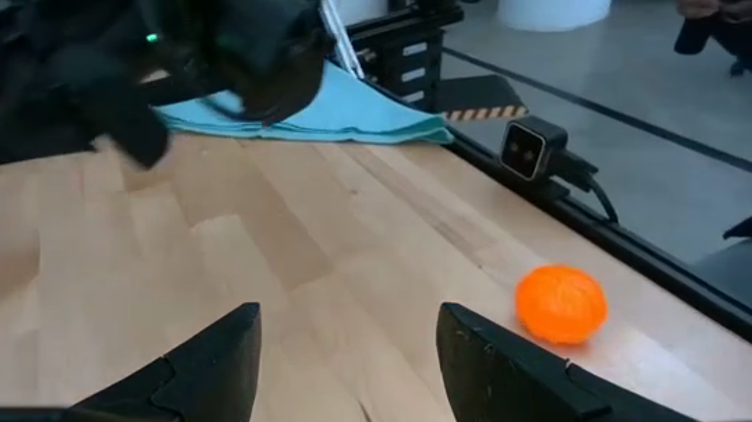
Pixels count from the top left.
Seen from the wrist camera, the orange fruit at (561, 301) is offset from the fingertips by 14.5 cm to the right.
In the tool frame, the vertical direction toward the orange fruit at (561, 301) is down.
